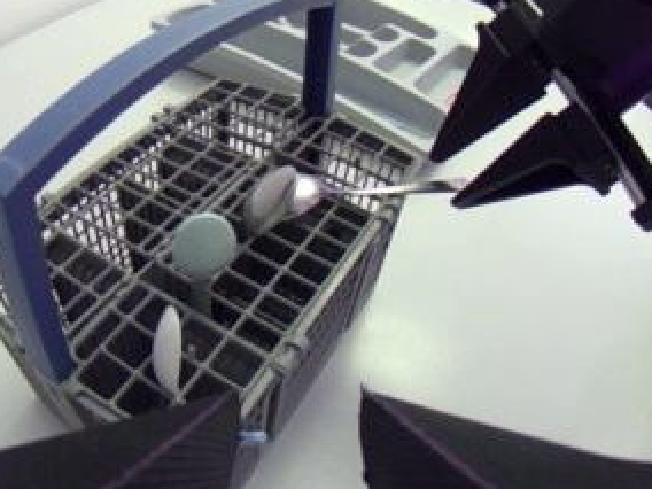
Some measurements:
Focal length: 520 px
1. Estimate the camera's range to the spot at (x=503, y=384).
~0.343 meters
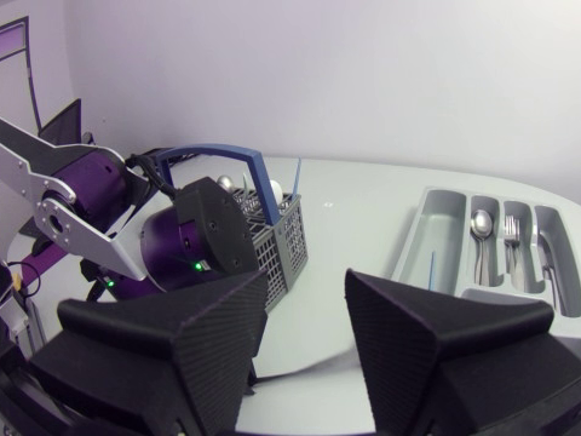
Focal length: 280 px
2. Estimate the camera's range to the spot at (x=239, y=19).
~0.745 meters
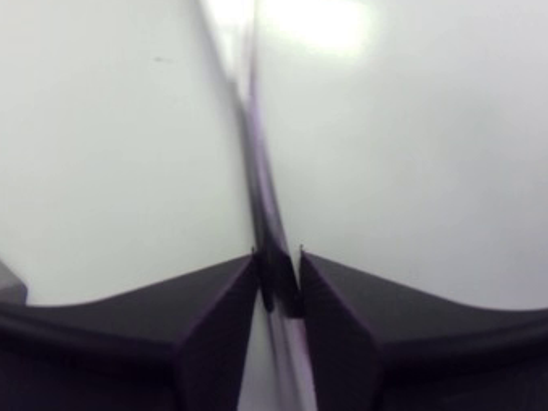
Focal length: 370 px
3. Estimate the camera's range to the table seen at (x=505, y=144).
~0.114 meters
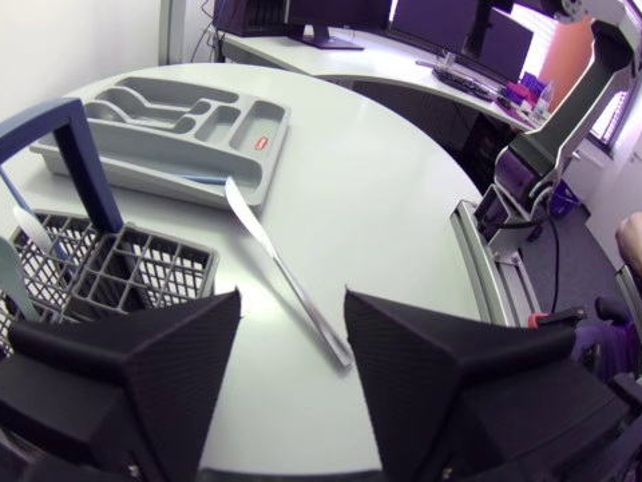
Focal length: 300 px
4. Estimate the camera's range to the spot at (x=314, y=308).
~0.287 meters
